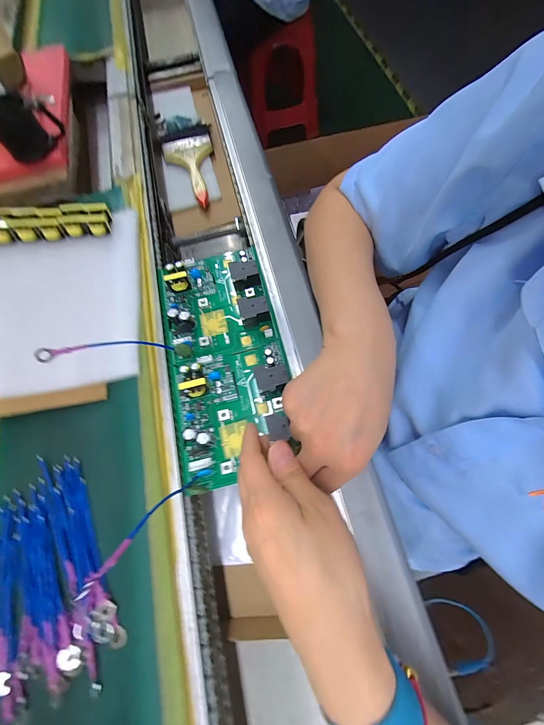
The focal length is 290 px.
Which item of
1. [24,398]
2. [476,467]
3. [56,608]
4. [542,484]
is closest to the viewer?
[542,484]

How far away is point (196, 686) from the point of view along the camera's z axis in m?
0.22

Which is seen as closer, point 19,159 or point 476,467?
point 476,467

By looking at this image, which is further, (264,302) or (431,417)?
(264,302)

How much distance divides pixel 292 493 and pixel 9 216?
429 mm

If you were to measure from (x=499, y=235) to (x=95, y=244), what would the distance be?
1.327ft

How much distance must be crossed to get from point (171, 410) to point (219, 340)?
3.48 inches

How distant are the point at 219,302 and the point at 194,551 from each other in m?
0.25

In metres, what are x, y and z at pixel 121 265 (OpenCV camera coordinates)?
(-0.189, -0.122, 0.365)

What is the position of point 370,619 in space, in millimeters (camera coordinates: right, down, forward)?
(49, 129, 146)

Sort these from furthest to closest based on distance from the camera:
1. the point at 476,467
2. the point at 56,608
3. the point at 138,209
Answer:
1. the point at 138,209
2. the point at 56,608
3. the point at 476,467

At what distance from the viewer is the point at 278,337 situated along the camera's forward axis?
0.31 metres

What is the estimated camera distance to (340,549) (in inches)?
6.33

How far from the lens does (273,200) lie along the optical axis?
1.204 ft

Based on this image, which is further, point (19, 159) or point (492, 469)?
point (19, 159)

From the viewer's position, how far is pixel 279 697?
0.953 ft

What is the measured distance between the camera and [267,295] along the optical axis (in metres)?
0.33

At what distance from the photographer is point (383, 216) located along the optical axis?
0.26 metres

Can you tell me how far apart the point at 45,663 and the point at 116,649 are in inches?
2.09

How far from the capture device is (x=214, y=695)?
0.22 meters

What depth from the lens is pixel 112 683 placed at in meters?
0.21

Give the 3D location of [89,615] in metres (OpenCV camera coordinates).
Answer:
(-0.143, 0.198, 0.227)

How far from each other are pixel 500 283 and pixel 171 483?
28.7 centimetres
